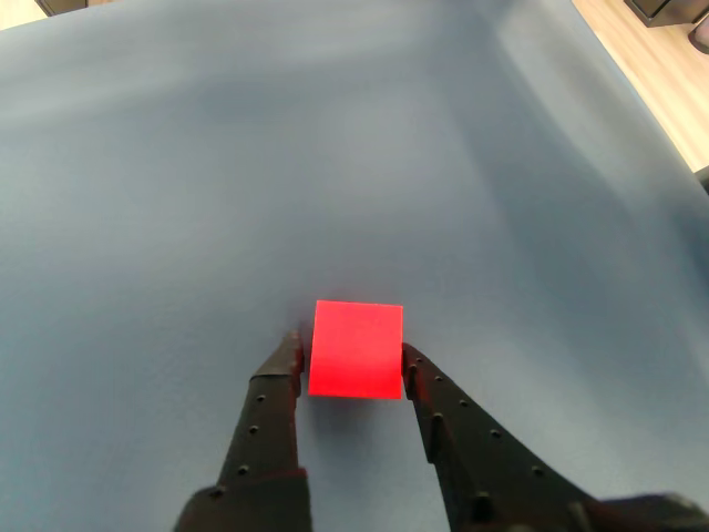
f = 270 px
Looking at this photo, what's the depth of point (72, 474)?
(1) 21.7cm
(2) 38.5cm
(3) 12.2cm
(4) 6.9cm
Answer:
3
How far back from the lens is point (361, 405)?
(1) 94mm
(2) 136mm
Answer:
2
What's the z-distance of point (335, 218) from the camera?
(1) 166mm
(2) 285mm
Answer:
1
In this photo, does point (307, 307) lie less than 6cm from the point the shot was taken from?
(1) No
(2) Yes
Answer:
1
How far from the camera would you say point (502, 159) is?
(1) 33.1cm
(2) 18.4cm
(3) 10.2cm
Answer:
2
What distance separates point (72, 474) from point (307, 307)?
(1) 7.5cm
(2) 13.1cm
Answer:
2
